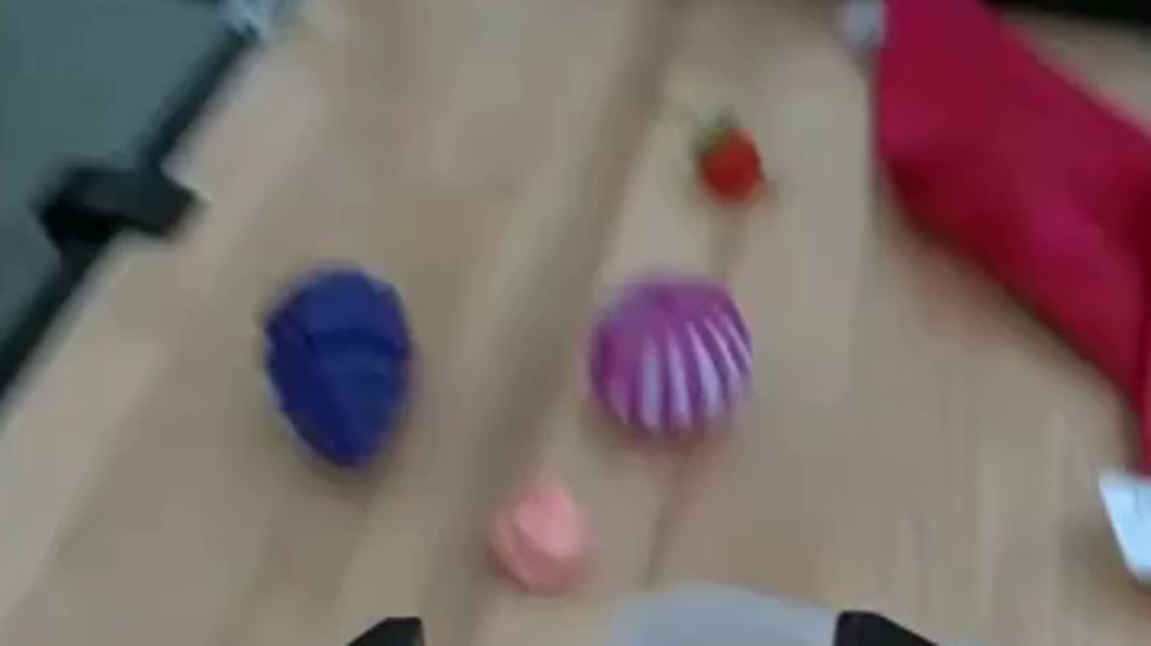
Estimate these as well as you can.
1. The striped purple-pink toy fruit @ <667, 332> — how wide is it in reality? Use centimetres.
That'd be about 5.0 cm.
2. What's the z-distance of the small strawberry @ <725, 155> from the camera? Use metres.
Somewhere near 0.405 m.
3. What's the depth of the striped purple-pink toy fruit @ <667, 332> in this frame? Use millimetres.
About 322 mm.
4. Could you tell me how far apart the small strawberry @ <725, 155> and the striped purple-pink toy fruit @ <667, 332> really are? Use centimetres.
roughly 12.1 cm
